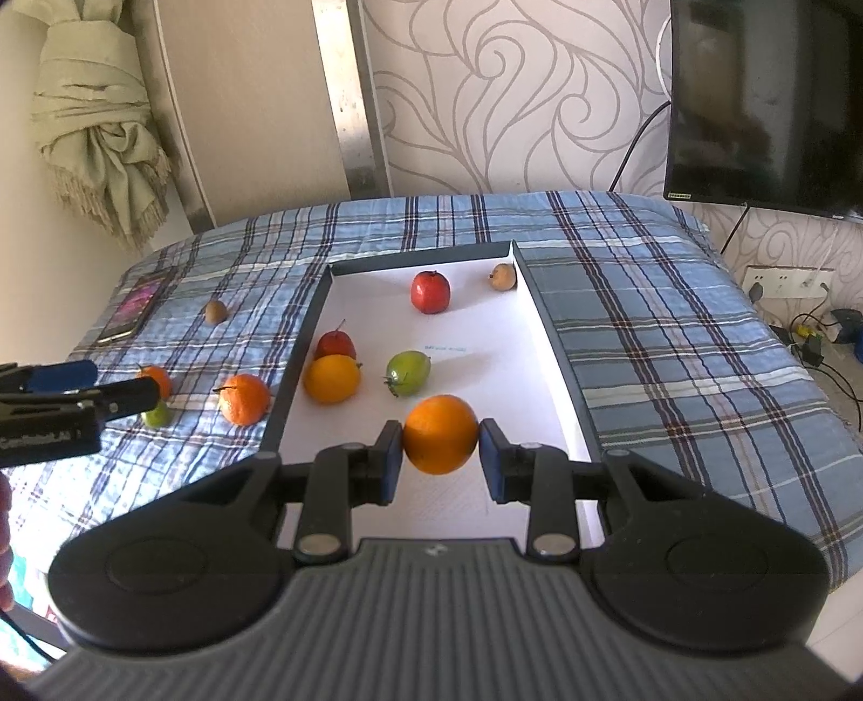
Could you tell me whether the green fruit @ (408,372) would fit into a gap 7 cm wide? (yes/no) yes
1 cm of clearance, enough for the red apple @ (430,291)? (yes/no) no
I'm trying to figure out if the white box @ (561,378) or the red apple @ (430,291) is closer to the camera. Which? the white box
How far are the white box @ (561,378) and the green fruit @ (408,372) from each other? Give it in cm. About 9.6 cm.
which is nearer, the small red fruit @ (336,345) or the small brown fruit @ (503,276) That would be the small red fruit.
